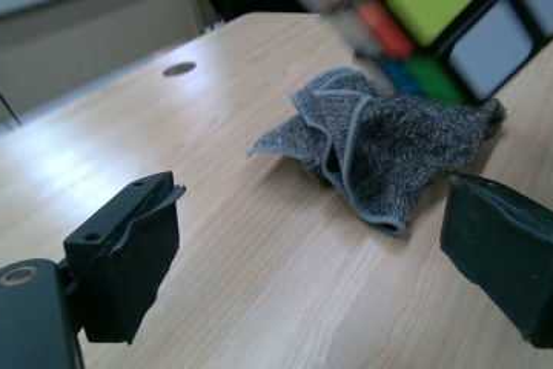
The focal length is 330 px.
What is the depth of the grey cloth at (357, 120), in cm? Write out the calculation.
Actual size ≈ 10.8 cm
Endpoints: (302, 89), (448, 171)
Apparent size = √((448 − 302)² + (171 − 89)²) = 167 px
Depth = focal length × actual size / apparent size = 330 × 10.8 / 167 = 21.3 cm
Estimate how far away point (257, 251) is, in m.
0.203
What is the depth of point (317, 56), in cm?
42.2
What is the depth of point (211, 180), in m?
0.265
